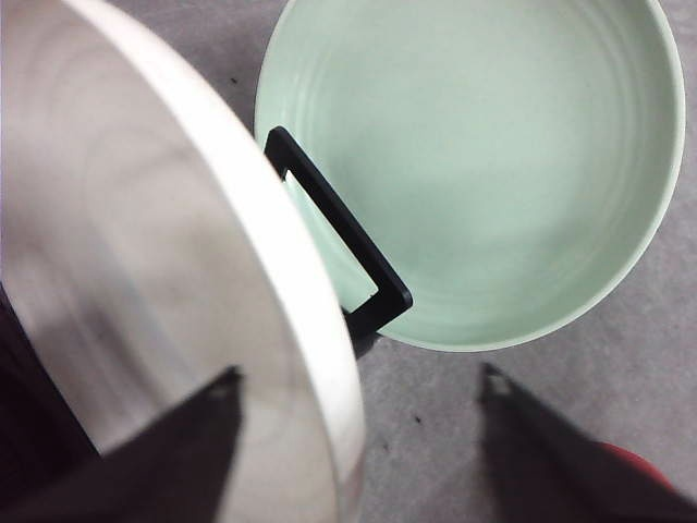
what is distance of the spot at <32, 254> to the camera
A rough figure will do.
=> Approximately 21 cm
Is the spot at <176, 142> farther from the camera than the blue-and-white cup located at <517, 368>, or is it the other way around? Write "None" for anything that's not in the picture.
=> None
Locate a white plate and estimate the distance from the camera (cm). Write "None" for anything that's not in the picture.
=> <164, 274>, 18 cm
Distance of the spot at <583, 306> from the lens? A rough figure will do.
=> Approximately 22 cm
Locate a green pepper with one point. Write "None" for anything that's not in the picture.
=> None
